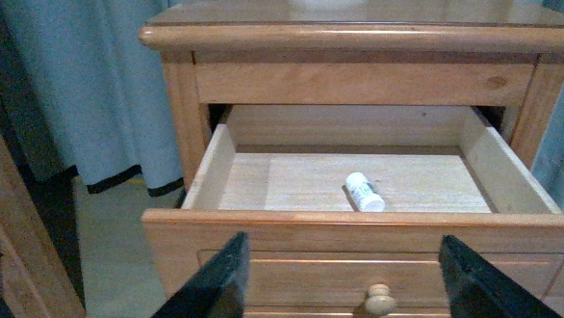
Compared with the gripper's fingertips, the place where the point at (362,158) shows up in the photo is higher.
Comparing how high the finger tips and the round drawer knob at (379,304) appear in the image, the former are higher.
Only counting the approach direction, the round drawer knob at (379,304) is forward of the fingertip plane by 5 inches.
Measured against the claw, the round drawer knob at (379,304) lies right.
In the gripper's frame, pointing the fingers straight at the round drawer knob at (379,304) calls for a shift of 2 inches right and 7 inches down.
